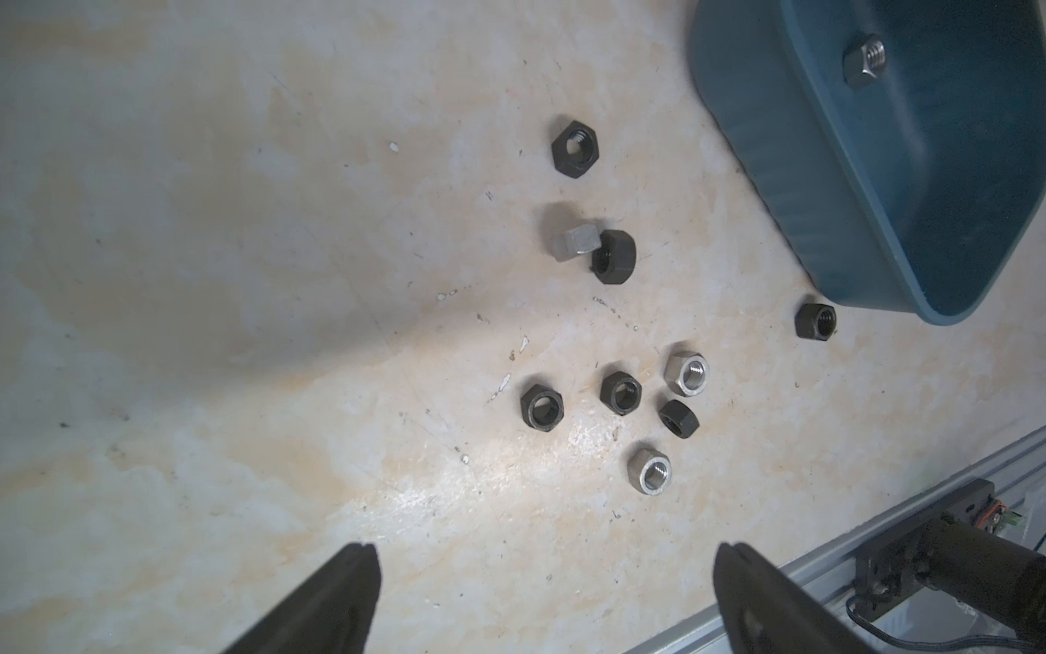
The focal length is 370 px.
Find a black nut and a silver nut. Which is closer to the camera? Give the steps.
Black nut: pixel (575, 148), depth ≈ 18.6 cm
Silver nut: pixel (688, 366), depth ≈ 22.7 cm
Depths: 18.6 < 22.7
Closer: black nut
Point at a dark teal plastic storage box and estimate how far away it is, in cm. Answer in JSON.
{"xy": [899, 171], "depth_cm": 26.9}
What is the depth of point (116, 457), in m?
0.140
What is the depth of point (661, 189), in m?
0.208
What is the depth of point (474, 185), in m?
0.173
